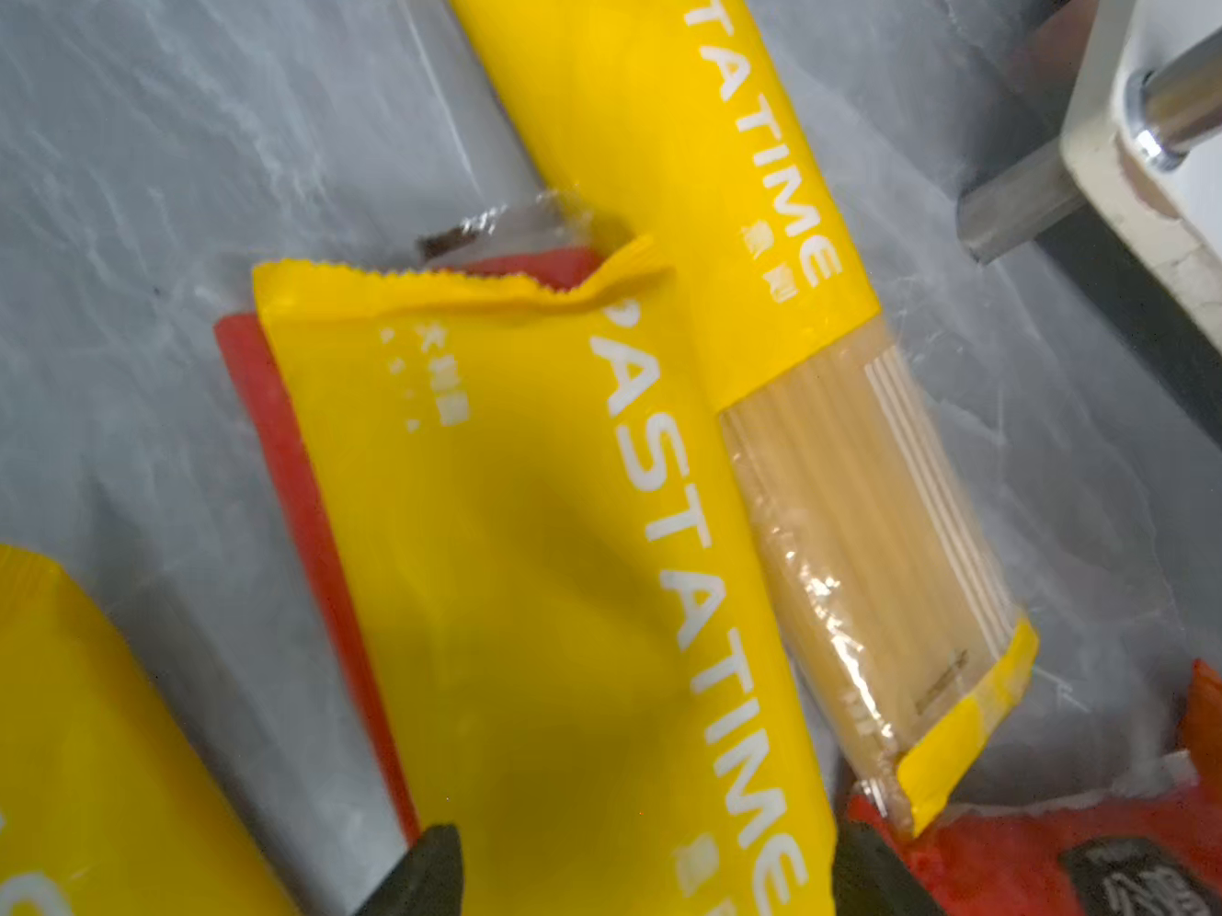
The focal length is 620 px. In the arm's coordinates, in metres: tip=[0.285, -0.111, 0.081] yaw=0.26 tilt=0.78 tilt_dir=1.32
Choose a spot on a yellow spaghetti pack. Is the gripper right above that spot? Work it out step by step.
Yellow spaghetti pack: pixel (49, 900)
Spot straight below the gripper: (606, 813)
Gap right in the picture ≈ -0.085 m
Gap up in the picture ≈ -0.006 m
Picture right, in the arm's axes = (cos(yaw), sin(yaw)) = (cos(0.26), sin(0.26)) = (0.966, 0.257)
Picture up, in the arm's axes = (-sin(yaw), cos(yaw)) = (-0.257, 0.966)
Move = gap right × picture right + gap up × picture up = -0.085 × (0.966, 0.257) + (-0.006) × (-0.257, 0.966) = (-0.081, -0.028) m
Goal = tip + move = (0.285, -0.111) + (-0.081, -0.028) = (0.204, -0.139) m
Length of the move = √((-0.081)² + (-0.028)²) = 0.086 m
Lined up (within 0.02 m)? 0.086 ≥ 0.02, so no
